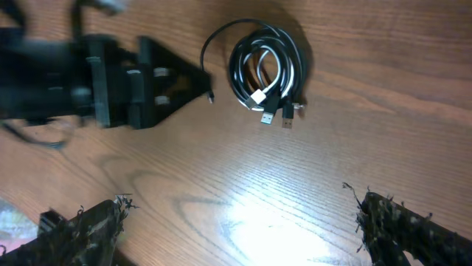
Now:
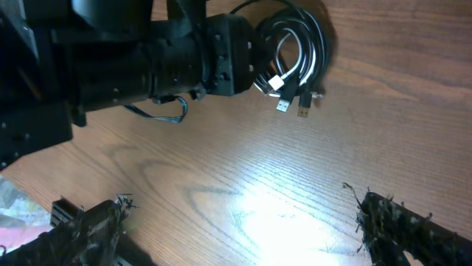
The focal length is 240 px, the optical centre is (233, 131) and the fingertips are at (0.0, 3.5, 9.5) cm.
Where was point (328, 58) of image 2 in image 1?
[306, 72]
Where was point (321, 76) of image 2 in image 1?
[302, 88]
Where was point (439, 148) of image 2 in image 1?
[416, 158]
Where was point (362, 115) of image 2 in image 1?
[344, 127]
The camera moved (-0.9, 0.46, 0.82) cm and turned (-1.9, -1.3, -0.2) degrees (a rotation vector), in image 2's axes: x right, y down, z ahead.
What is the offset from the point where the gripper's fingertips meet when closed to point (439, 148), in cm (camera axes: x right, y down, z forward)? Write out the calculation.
Same point in image 1: (416, 158)
Lens distortion: small
With the camera's turn undone = (416, 158) rotated by (1.9, 1.3, 0.2) degrees = (424, 151)
Parallax in x = 424 - 439 = -15 px
Pixels from centre = 424 - 233 = 191 px
Depth = (focal length × move right - pixels from centre × move ahead) / parallax = (240 × (-0.9) - 191 × 0.82) / (-15) = (-216 - 156.62) / (-15) = -372.62 / (-15) = 24.8 cm
Right of the camera ≈ 21.6 cm
Down from the camera ≈ 1.7 cm
From the fingertips = (right, down, depth) - fingertips = (21.6, 1.7, 24.8) - (0.0, 3.5, 9.5) = (21.6, -1.8, 15.3) cm
Is that point where the fingertips would close? no
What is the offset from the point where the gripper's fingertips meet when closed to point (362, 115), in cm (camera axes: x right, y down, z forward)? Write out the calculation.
Same point in image 1: (344, 127)
Lens distortion: small
With the camera's turn undone = (344, 127) rotated by (1.9, 1.3, 0.2) degrees = (351, 119)
Parallax in x = 351 - 362 = -11 px
Pixels from centre = 351 - 233 = 118 px
Depth = (focal length × move right - pixels from centre × move ahead) / parallax = (240 × (-0.9) - 118 × 0.82) / (-11) = (-216 - 96.76) / (-11) = -312.76 / (-11) = 28.4 cm
Right of the camera = (x - centre x) × depth / focal length = (362 - 233) × 28.4 / 240 = 15.3 cm
Down from the camera = (y - centre y) × depth / focal length = (115 - 131) × 28.4 / 240 = -1.9 cm
From the fingertips = (right, down, depth) - fingertips = (15.3, -1.9, 28.4) - (0.0, 3.5, 9.5) = (15.3, -5.4, 18.9) cm
Is that point where the fingertips would close? no
